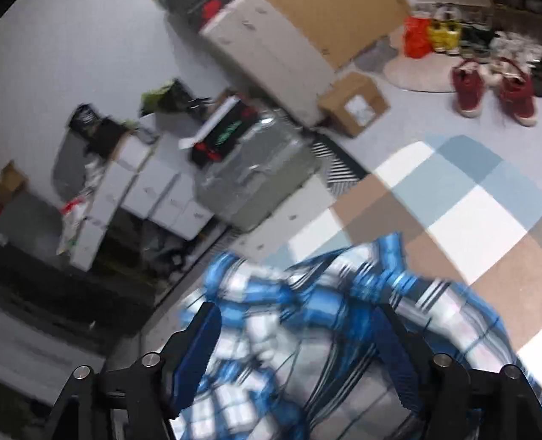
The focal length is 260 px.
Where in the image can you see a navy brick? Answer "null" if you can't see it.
null
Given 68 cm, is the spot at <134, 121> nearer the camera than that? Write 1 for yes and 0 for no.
0
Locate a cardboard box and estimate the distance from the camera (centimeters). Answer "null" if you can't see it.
<353, 104>, 88.2 cm
